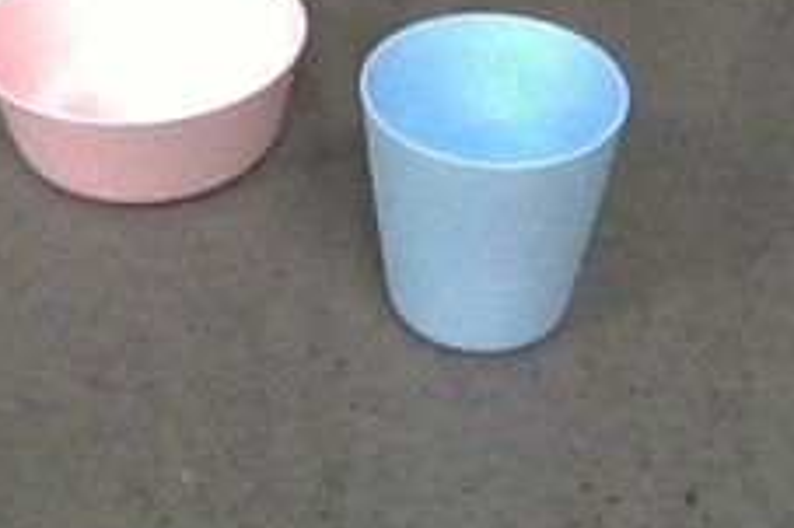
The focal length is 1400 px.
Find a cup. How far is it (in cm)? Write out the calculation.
Pixel: (491, 113)
Opposite edges: (494, 15), (494, 351)
Size in pixels = 351 - 15 = 336 px
True size ~ 10.4 cm
Depth = focal length * true size / size in pixels = 1400 * 10.4 / 336 = 43.3 cm
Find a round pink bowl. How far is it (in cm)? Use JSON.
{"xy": [134, 64], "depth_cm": 56.0}
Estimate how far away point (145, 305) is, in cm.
44.9
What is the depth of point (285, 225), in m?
0.48
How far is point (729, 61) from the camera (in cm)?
57.0
